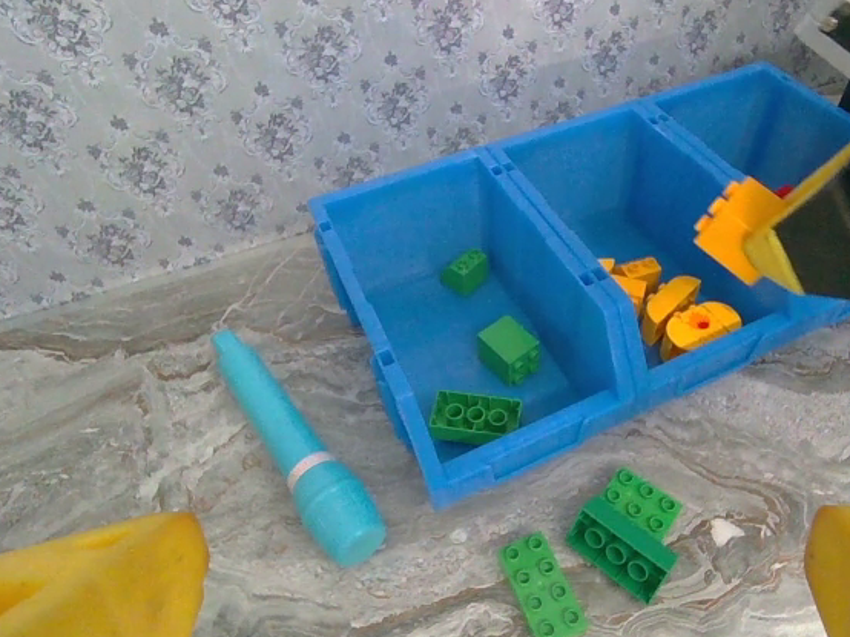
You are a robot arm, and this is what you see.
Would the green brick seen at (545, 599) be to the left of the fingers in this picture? No.
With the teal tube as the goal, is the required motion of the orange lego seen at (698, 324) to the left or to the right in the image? Left.
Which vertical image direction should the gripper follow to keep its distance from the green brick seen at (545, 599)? Up.
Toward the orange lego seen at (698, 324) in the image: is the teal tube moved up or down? Up.
